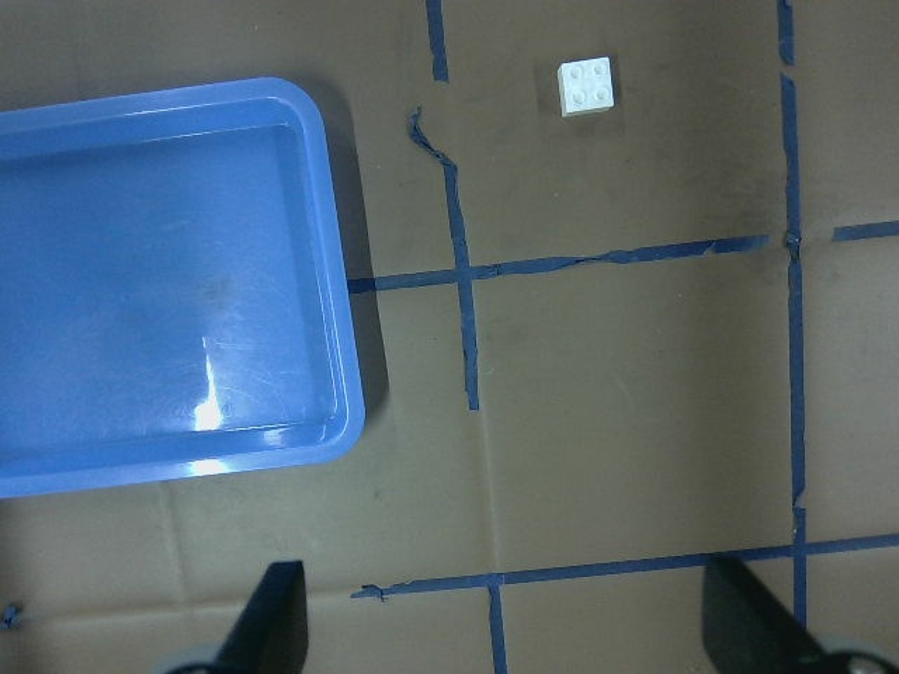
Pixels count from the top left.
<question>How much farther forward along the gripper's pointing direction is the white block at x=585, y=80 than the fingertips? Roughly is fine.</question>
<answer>I'd say 30 centimeters.</answer>
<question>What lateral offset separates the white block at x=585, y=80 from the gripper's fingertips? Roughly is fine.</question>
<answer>Roughly 8 centimeters right.</answer>
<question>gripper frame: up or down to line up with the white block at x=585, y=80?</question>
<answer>The gripper should go up.</answer>
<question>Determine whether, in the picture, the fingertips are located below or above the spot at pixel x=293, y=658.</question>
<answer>The fingertips appear above the spot at pixel x=293, y=658 in the picture.</answer>
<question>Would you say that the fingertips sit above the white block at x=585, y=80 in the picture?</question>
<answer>No.</answer>
